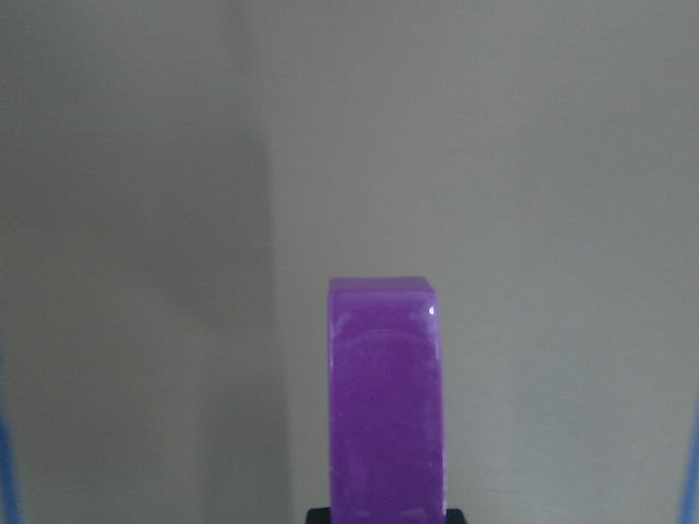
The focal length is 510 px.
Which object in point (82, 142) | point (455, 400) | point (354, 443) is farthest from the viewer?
point (455, 400)

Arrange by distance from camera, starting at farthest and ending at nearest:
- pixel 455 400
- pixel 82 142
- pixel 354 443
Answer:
pixel 455 400, pixel 82 142, pixel 354 443

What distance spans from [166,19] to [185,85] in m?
0.030

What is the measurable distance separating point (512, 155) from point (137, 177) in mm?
187

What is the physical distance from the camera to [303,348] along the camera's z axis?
268 mm

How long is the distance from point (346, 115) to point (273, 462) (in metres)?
0.189

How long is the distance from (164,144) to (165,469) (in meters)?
0.173

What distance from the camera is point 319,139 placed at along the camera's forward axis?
0.250 metres

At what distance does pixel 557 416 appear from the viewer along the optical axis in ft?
0.928

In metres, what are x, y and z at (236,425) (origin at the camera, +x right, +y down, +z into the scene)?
(-0.061, 0.086, 0.274)

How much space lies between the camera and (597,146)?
25.8 centimetres

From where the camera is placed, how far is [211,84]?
0.795 ft

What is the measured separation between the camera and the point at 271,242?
25.8 cm

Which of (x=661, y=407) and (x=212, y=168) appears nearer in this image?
(x=212, y=168)

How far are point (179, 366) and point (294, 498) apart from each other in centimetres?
9.8

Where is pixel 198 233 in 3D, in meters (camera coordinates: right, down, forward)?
(-0.076, -0.016, 0.255)

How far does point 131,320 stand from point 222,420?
71 mm

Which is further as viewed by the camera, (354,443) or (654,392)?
(654,392)

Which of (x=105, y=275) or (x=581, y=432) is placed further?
(x=581, y=432)

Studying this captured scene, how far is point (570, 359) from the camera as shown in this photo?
0.909 ft

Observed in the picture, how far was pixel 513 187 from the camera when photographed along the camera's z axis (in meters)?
0.259

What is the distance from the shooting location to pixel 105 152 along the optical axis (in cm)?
24.5

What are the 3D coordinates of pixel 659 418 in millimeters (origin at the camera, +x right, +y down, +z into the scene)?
(175, 87, 286)
